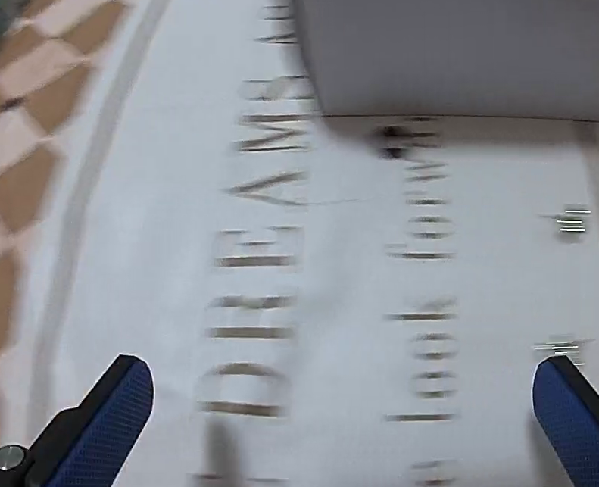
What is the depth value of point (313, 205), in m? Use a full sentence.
Seen from the camera, point (313, 205) lies at a depth of 0.176m.
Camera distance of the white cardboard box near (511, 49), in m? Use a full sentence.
The depth of the white cardboard box near (511, 49) is 0.144m.
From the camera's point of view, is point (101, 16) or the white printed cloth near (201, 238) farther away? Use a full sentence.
Of the white printed cloth near (201, 238) and point (101, 16), the one farther from the camera is point (101, 16).
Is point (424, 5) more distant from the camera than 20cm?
No.
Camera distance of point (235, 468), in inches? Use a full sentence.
In camera coordinates, point (235, 468) has a depth of 5.5in.
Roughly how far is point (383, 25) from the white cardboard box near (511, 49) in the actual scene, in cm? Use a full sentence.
Point (383, 25) and the white cardboard box near (511, 49) are 4.8cm apart.
